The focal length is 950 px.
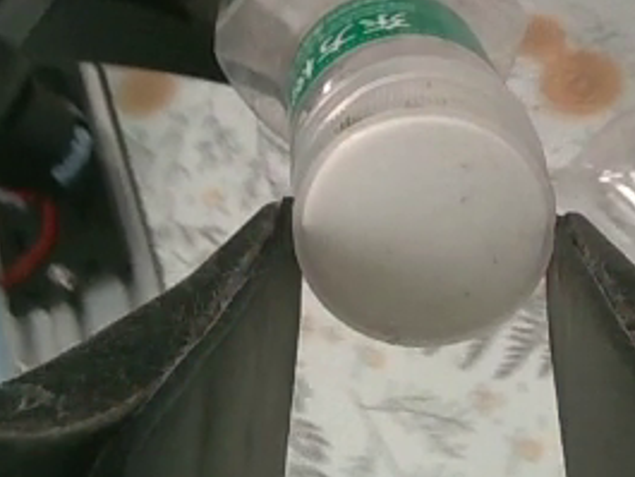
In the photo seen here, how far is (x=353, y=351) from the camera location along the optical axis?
1.596ft

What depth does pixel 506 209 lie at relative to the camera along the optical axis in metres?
0.134

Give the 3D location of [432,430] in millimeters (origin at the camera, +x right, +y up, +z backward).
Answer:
(55, -89, -458)

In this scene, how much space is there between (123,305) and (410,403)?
6.77 inches

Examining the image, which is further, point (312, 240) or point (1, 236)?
point (1, 236)

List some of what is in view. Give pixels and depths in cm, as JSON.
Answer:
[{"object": "white cap", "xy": [430, 207], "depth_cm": 13.5}]

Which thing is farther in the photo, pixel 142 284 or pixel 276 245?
pixel 142 284

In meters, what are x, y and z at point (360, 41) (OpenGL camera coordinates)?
(0.007, 0.033, -0.158)

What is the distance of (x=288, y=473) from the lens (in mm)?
471

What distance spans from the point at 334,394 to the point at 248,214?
0.117m

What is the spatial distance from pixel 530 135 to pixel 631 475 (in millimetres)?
63

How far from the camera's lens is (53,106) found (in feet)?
1.815

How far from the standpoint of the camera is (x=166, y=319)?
101mm

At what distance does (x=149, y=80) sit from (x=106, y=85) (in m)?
0.029

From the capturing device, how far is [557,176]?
49.2 centimetres

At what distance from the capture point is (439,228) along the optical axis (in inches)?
5.37

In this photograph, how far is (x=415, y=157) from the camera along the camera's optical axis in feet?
0.433
